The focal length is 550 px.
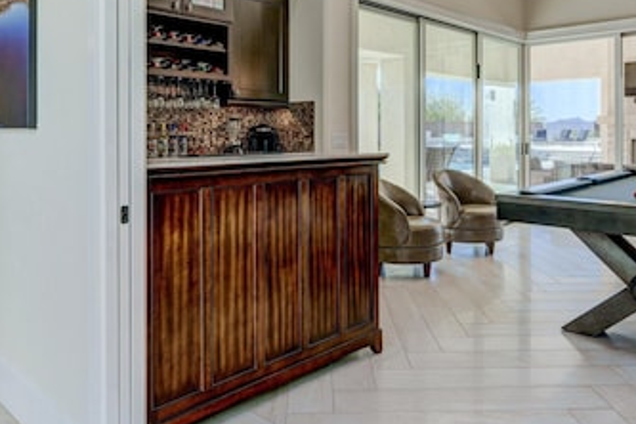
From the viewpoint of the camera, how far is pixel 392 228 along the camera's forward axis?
4.46 meters

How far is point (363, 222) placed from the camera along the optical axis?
2.95 m

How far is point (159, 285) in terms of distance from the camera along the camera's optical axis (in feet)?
6.95

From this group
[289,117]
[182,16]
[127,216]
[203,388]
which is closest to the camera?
[127,216]

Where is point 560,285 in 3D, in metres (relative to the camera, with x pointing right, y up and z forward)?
(1.90, -0.55, 4.35)

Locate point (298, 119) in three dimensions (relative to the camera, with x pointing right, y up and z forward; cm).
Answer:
(-16, 80, 460)

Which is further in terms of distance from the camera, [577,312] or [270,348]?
[577,312]

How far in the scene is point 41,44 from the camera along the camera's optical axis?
6.86 ft

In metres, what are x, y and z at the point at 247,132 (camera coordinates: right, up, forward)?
(-0.57, 0.66, 4.42)

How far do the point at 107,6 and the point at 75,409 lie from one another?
1.42 meters

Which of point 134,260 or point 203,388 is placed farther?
point 203,388

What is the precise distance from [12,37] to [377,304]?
7.23ft

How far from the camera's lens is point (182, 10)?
3.75 meters

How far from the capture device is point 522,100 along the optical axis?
726cm

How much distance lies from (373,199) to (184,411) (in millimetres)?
1371

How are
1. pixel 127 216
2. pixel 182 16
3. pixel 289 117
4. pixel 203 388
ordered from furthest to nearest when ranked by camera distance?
pixel 289 117 > pixel 182 16 > pixel 203 388 > pixel 127 216

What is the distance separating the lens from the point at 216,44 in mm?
4017

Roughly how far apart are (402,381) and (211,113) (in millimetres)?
2432

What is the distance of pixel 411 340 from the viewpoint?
10.9 feet

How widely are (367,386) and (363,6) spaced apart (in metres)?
3.44

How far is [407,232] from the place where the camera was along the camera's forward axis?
4439 mm

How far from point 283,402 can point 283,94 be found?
266cm

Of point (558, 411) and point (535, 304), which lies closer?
point (558, 411)
